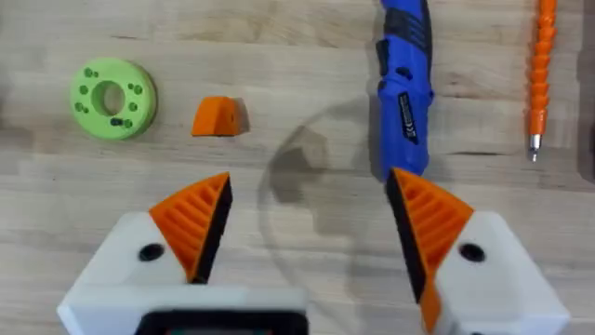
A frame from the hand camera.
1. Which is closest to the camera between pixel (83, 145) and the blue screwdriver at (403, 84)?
blue screwdriver at (403, 84)
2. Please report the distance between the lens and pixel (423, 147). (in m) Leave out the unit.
0.333
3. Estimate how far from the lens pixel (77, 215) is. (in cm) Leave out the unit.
39.8
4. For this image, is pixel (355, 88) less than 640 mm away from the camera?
yes
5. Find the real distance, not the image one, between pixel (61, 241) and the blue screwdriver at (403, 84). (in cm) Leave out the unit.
42.5
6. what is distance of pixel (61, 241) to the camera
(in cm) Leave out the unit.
40.2
